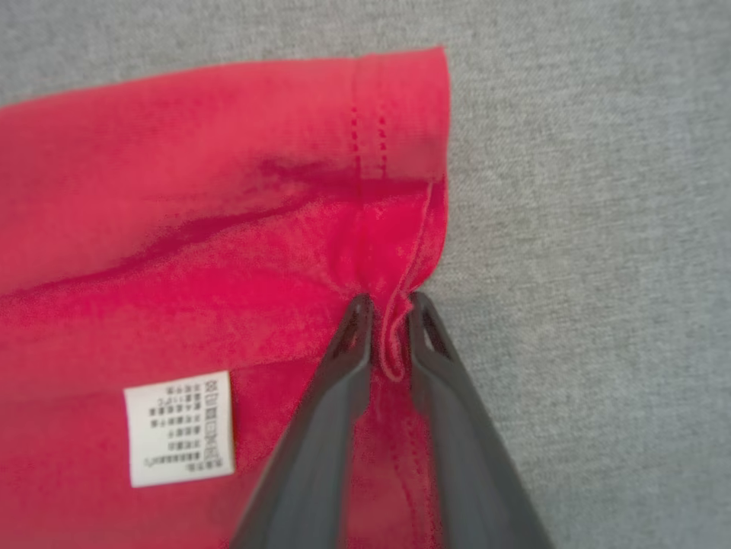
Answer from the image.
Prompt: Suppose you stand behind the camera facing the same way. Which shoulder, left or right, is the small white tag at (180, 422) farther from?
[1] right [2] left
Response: [1] right

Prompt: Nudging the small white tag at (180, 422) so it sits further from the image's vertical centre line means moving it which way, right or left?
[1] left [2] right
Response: [1] left

